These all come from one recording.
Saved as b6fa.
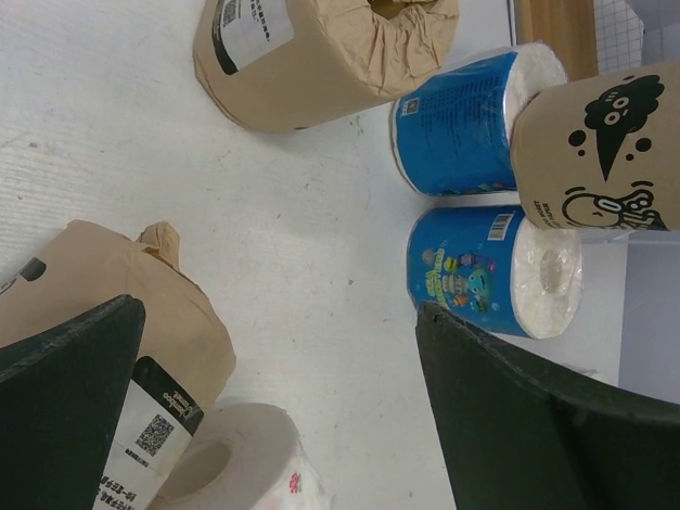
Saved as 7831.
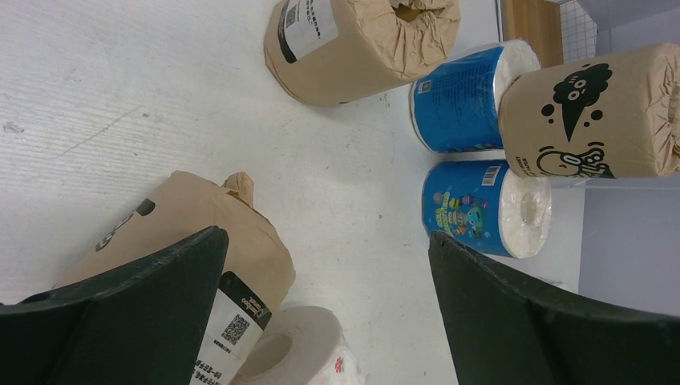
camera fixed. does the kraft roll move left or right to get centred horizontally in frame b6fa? left
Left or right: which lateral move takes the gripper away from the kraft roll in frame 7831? left
